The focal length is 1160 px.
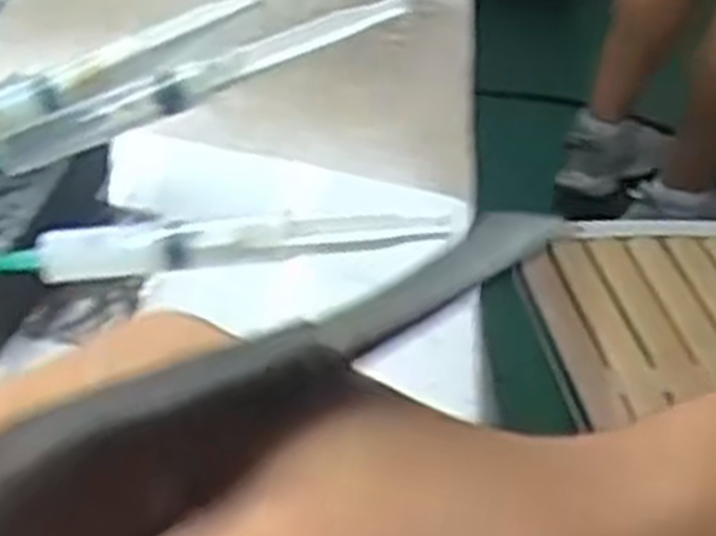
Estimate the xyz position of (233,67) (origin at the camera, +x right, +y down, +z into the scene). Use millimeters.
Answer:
(-45, -72, 419)

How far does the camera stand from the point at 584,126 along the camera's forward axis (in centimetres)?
190.1

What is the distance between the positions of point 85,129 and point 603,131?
157.9cm

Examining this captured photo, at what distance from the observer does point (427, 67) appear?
59.5 cm

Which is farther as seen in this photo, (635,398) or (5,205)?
(635,398)

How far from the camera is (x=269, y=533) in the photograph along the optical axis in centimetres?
15.4

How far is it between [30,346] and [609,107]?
1.61m

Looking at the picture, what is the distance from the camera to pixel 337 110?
1.828ft

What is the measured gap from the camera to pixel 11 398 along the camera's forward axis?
0.18 m

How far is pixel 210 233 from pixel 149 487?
8.46 inches

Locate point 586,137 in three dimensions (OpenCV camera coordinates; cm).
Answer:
(36.7, -21.1, 190.3)

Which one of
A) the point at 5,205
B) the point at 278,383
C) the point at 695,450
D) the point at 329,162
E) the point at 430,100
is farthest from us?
the point at 430,100

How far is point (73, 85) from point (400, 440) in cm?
28.9

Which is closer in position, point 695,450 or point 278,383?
point 278,383

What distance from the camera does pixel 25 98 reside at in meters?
0.42

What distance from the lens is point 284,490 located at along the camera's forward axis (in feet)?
0.53

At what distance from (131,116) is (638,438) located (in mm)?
271

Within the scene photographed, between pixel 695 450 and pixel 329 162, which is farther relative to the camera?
pixel 329 162

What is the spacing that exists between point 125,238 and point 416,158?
20.7cm

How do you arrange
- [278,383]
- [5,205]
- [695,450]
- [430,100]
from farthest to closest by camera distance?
1. [430,100]
2. [5,205]
3. [695,450]
4. [278,383]

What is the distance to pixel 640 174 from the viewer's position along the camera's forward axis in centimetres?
191.1

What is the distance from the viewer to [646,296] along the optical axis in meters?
0.96

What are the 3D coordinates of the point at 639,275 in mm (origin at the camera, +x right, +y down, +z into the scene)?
(234, 6, 982)
